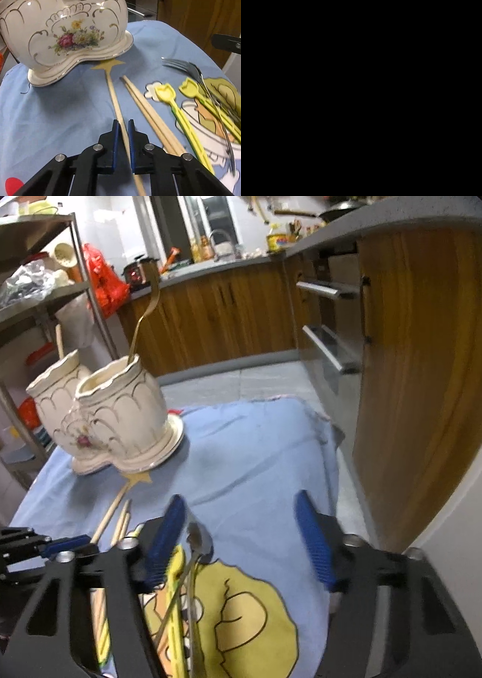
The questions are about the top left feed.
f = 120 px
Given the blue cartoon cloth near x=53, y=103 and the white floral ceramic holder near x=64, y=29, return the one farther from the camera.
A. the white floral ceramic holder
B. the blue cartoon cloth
B. the blue cartoon cloth
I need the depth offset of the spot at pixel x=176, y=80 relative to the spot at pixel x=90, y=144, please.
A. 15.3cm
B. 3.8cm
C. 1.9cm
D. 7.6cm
B. 3.8cm
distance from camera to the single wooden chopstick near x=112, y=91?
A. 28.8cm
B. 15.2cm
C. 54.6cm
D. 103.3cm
B. 15.2cm
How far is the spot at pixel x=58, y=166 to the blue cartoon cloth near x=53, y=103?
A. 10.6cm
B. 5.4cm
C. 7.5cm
A. 10.6cm
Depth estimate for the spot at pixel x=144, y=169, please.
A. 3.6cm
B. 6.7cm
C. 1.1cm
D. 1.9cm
B. 6.7cm
